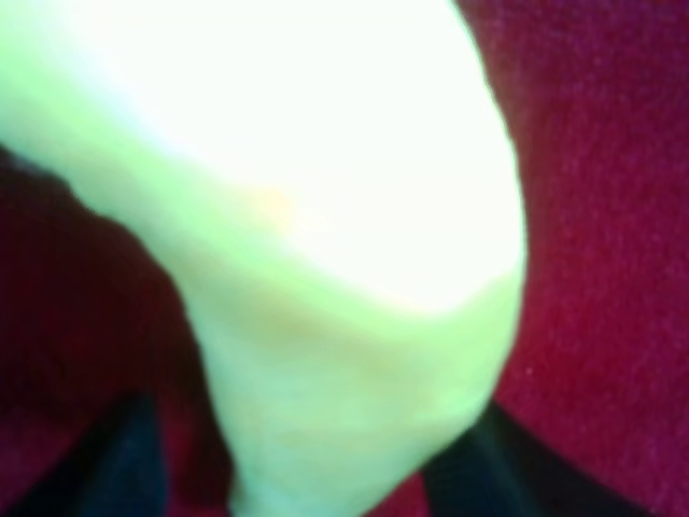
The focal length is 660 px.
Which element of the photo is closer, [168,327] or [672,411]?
[168,327]

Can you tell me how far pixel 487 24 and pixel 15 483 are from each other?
0.12m

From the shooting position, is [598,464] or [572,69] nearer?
[572,69]

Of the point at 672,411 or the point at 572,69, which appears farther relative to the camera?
the point at 672,411

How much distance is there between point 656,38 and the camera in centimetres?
11.0

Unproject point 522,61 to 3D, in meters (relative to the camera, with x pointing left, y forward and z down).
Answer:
(-0.028, 0.109, -0.034)

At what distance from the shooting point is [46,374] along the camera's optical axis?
12.0 centimetres

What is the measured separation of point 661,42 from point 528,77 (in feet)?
0.08

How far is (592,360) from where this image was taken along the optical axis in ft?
0.44

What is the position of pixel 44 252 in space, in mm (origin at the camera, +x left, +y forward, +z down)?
(51, 111, -3)

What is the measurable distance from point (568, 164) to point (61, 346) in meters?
0.10

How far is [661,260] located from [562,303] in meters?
0.02

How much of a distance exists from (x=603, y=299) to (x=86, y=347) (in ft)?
0.32

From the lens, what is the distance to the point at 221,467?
0.431 feet

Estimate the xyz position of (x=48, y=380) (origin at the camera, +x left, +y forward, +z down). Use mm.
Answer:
(55, 120, 20)

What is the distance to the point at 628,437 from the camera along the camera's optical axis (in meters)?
0.14

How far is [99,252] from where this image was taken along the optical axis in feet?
0.37

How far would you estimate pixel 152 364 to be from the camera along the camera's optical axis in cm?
12.1

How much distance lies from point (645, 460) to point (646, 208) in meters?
0.06

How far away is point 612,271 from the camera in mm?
126

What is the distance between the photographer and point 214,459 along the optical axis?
0.428 feet
